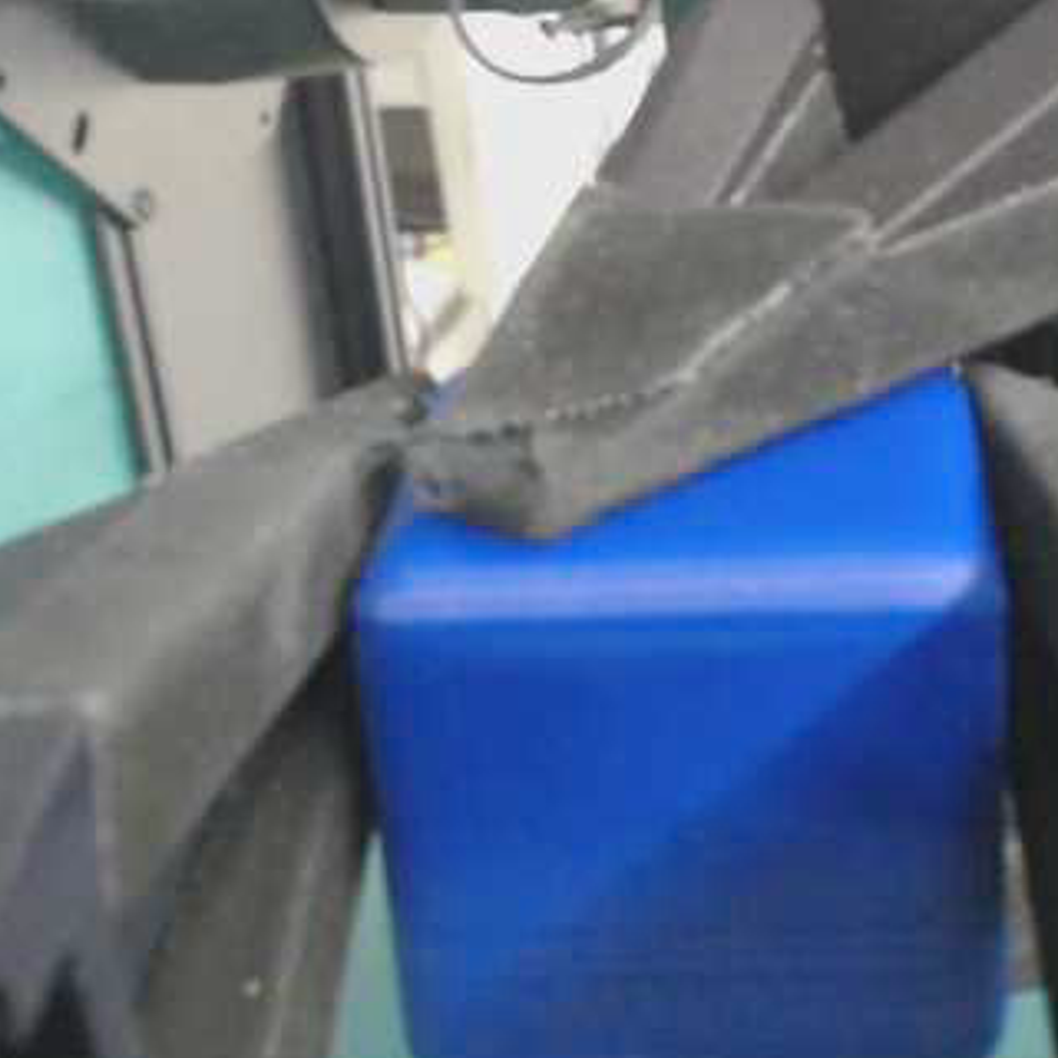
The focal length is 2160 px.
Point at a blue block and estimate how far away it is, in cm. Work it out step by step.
Position in the image: (682, 791)
Edge pixels: (371, 772), (1006, 714)
Apparent size = √((1006 - 371)² + (772 - 714)²) = 638 px
Physical size ≈ 3.7 cm
Depth = focal length × physical size / apparent size = 2160 × 3.7 / 638 = 12.5 cm
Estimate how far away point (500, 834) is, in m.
0.125
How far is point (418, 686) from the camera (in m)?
0.123
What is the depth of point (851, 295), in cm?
14.5
